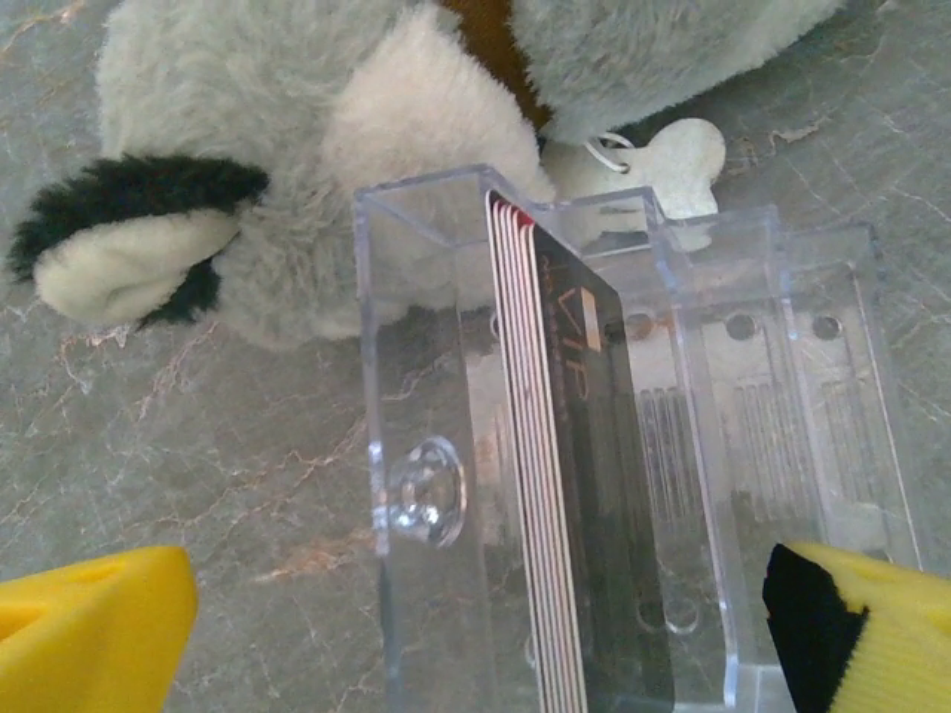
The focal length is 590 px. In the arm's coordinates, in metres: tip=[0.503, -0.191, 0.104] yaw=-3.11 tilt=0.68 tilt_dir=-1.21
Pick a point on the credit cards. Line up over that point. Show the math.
Credit cards: pixel (572, 492)
Spot straight below the gripper: (551, 523)
Gap right in the image ≈ 0.016 m
Gap up in the image ≈ 0.013 m
Image right, in the arm's axes = (cos(yaw), sin(yaw)) = (cos(-3.11), sin(-3.11)) = (-1.000, -0.032)
Image up, in the arm's axes = (-sin(yaw), cos(yaw)) = (0.032, -1.000)
Move = gap right * image right + gap up * image up = 0.016 * (-1.000, -0.032) + 0.013 * (0.032, -1.000) = (-0.016, -0.014) m
Goal = tip + move = (0.503, -0.191) + (-0.016, -0.014) = (0.487, -0.205) m
Distance to move = sqrt((-0.016)^2 + (-0.014)^2) = 0.021 m
Lined up before the move (within 0.02 m)? 0.021 >= 0.02, so no
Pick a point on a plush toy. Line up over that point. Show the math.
Plush toy: pixel (299, 165)
Spot straight below the gripper: (551, 523)
Gap right in the image ≈ -0.035 m
Gap up in the image ≈ 0.075 m
Image right, in the arm's axes = (cos(yaw), sin(yaw)) = (cos(-3.11), sin(-3.11)) = (-1.000, -0.032)
Image up, in the arm's axes = (-sin(yaw), cos(yaw)) = (0.032, -1.000)
Move = gap right * image right + gap up * image up = -0.035 * (-1.000, -0.032) + 0.075 * (0.032, -1.000) = (0.037, -0.074) m
Goal = tip + move = (0.503, -0.191) + (0.037, -0.074) = (0.540, -0.265) m
Distance to move = sqrt(0.037^2 + (-0.074)^2) = 0.083 m
Lined up before the move (within 0.02 m)? 0.083 >= 0.02, so no
